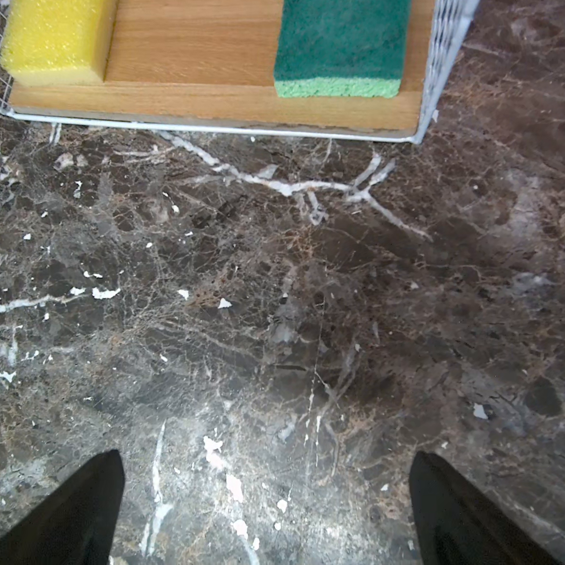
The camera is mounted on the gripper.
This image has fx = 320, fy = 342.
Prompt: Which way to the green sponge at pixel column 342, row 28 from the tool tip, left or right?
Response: Right

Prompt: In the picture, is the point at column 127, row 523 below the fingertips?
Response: Yes

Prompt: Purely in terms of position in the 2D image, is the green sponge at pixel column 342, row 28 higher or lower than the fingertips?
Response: Higher

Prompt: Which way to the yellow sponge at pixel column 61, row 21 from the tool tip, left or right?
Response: Left

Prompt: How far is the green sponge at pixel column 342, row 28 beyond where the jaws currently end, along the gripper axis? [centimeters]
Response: 15.2cm

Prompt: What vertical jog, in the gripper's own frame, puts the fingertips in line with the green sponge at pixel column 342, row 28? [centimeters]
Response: Up: 12.6cm

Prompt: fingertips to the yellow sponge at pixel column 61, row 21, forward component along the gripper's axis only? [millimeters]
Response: 206mm

